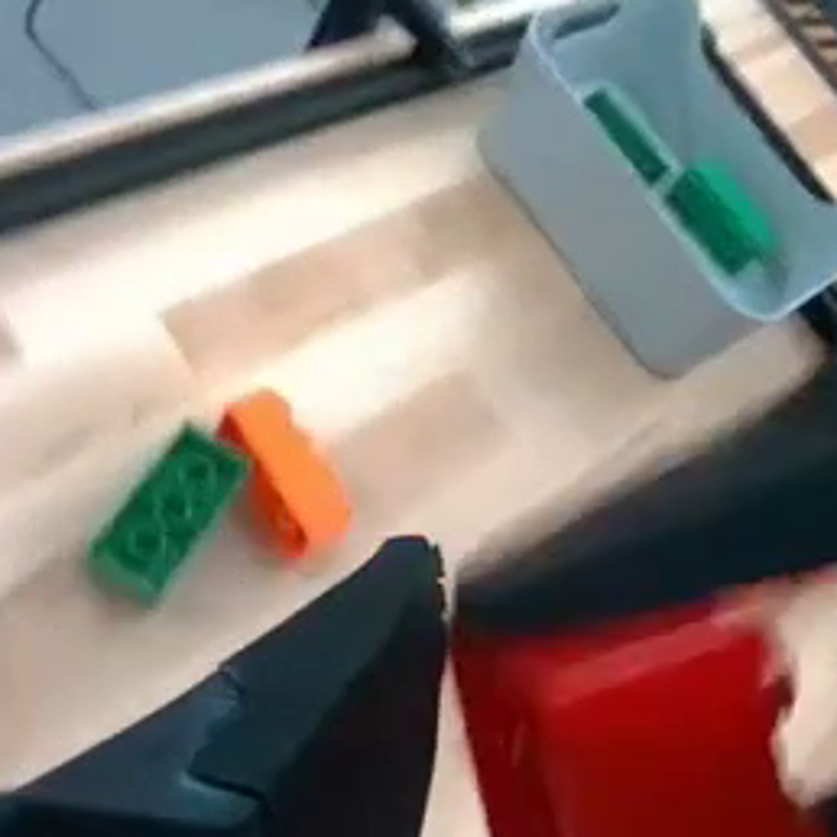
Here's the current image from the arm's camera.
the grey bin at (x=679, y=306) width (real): 8 in
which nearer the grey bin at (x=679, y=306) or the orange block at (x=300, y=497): The orange block
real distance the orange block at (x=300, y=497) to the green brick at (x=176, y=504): 2 in
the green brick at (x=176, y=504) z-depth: 16 in
